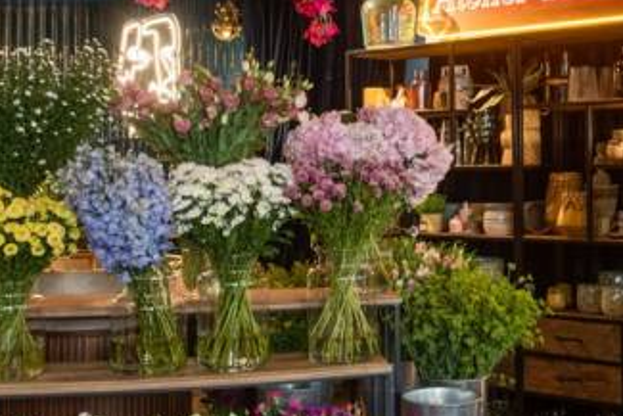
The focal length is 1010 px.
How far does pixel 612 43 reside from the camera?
534 cm

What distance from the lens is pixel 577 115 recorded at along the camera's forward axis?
5489 millimetres

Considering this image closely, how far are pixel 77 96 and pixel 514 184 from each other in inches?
115

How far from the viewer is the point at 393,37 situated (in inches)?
222

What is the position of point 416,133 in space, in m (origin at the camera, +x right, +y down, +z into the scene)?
(0.30, -0.21, 2.90)

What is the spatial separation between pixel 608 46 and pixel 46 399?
349 cm

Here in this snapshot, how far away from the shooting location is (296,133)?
2.95 meters

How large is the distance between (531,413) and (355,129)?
2.93m

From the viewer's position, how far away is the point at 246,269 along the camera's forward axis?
9.47ft

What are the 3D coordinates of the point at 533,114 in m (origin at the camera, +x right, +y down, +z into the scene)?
(1.19, -0.50, 5.34)

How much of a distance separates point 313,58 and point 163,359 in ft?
15.2

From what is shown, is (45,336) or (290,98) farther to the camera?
(45,336)

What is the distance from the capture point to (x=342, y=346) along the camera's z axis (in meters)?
2.97

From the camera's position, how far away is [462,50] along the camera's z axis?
18.0 feet

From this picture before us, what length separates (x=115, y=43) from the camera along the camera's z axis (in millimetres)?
9160

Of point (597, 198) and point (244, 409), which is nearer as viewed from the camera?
point (244, 409)

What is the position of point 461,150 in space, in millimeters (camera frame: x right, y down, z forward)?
(837, -322, 5622)

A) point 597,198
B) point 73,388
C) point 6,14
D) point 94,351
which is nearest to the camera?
point 73,388

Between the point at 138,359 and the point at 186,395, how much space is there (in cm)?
92

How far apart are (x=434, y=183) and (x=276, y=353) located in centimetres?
86

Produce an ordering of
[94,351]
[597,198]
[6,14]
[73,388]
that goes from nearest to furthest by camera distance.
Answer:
[73,388] < [94,351] < [597,198] < [6,14]

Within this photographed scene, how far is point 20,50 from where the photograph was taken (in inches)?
115

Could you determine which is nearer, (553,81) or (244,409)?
(244,409)
